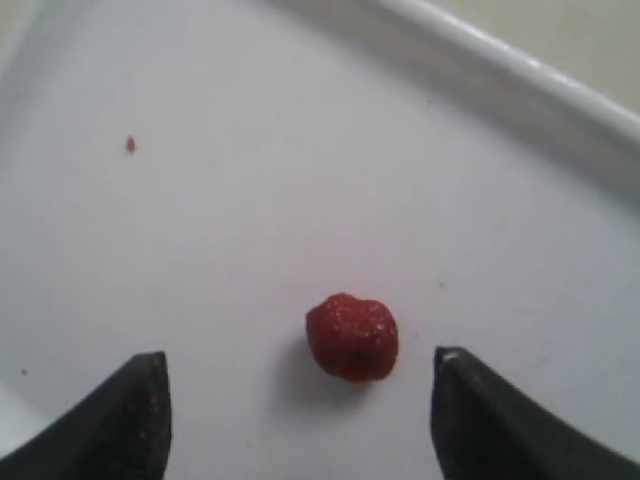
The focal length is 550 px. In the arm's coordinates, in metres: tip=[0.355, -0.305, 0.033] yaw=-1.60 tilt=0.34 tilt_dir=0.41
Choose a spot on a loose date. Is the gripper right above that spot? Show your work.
Loose date: at (353, 337)
Spot straight below the gripper: (314, 357)
Error right in the picture ≈ 0.010 m
Error up in the picture ≈ 0.005 m
Picture right, in the arm's axes = (cos(yaw), sin(yaw)) = (cos(-1.60), sin(-1.60)) = (-0.029, -1.000)
Picture up, in the arm's axes = (-sin(yaw), cos(yaw)) = (1.000, -0.029)
Move = error right · picture right + error up · picture up = 0.010 · (-0.029, -1.000) + 0.005 · (1.000, -0.029) = (0.005, -0.010) m
New position = tip + move = (0.355, -0.305) + (0.005, -0.010) = (0.360, -0.315) m
Length of the move = √(0.005² + (-0.010)²) = 0.011 m
Lined up (within 0.02 m)? 0.011 < 0.02, so yes
